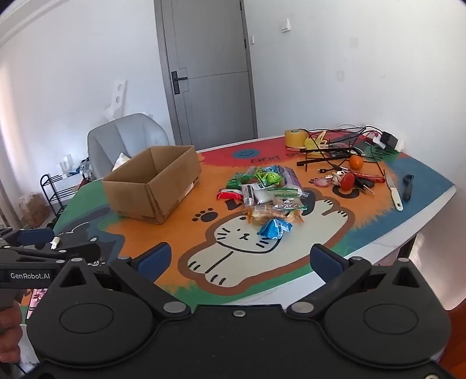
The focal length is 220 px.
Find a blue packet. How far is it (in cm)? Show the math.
Pixel: (274, 229)
Edges: (271, 239), (279, 218)
Span in pixels = sqrt((279 - 271)^2 + (239 - 218)^2) = 22 px
Actual span ≈ 3.6 cm
Distance = focal length * actual span / span in pixels = 220 * 3.6 / 22 = 36.0 cm
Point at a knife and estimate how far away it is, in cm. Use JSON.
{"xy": [397, 200], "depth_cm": 40.3}
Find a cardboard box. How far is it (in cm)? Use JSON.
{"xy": [148, 187], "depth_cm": 38.7}
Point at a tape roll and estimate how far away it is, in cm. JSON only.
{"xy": [295, 137], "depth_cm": 71.7}
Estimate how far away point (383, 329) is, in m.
0.040
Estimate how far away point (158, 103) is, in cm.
189.8
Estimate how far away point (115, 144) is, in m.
1.020
